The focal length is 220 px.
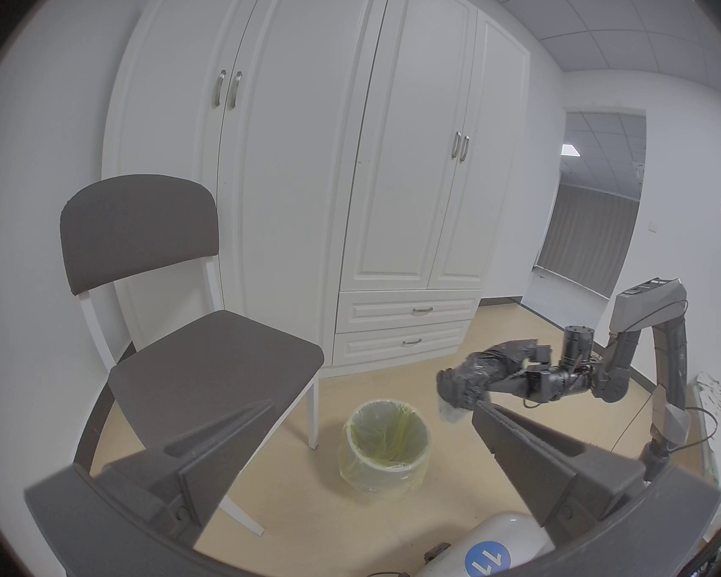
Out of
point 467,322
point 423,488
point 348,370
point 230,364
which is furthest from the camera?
point 467,322

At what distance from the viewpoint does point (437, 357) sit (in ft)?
3.925

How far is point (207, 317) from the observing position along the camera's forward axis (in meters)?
0.530

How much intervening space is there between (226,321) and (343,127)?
644 mm

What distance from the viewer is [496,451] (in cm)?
6.2

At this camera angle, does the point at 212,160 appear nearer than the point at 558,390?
No

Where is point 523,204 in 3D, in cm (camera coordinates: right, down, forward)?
(152.2, -80.9, 167.7)

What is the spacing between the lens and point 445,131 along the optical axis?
0.669 meters

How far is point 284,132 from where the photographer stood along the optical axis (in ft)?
1.726

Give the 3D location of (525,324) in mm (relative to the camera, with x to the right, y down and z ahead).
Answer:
(1610, 344, 1780)

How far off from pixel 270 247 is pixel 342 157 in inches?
13.84

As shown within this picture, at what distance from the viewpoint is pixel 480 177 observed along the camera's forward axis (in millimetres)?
796

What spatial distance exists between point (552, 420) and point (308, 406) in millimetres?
1199

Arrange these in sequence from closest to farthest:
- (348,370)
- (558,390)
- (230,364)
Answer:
(558,390), (230,364), (348,370)

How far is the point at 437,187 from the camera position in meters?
0.757

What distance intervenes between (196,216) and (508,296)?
2.713 metres

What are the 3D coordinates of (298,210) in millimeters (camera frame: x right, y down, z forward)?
(-189, -236, 635)

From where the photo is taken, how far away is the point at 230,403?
312 millimetres

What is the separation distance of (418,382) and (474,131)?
45.43 inches

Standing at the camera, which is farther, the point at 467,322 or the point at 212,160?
the point at 467,322

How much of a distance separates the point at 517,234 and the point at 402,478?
2228 mm

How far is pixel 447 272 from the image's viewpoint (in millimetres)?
946

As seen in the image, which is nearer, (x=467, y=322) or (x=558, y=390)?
(x=558, y=390)
